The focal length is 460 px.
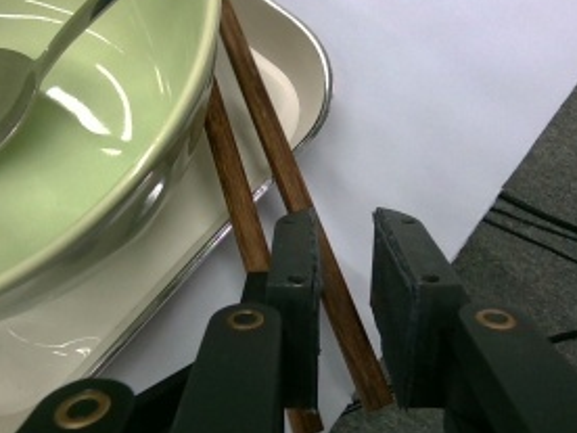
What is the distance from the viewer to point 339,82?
6.00 inches

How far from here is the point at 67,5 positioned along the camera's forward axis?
0.13m

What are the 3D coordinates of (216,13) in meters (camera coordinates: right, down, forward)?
(-0.012, -0.035, 0.079)

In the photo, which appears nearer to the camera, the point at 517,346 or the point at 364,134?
the point at 517,346

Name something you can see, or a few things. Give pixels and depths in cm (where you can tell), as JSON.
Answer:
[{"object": "white dish", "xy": [210, 252]}, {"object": "bowl", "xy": [21, 178], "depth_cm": 12.7}]

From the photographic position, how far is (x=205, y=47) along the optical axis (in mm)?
76

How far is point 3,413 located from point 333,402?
8.5cm

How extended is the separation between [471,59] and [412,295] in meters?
0.12

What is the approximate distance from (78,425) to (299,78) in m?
0.12

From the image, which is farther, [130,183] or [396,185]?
[396,185]

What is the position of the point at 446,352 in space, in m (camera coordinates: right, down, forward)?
(0.026, 0.023, 0.074)

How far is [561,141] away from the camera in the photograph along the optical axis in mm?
852

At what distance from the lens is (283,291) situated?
0.07 m

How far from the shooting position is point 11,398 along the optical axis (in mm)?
119

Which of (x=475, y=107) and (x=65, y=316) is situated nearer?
(x=65, y=316)

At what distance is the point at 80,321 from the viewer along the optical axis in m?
0.12

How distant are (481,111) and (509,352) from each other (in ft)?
0.37

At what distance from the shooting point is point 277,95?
0.15m
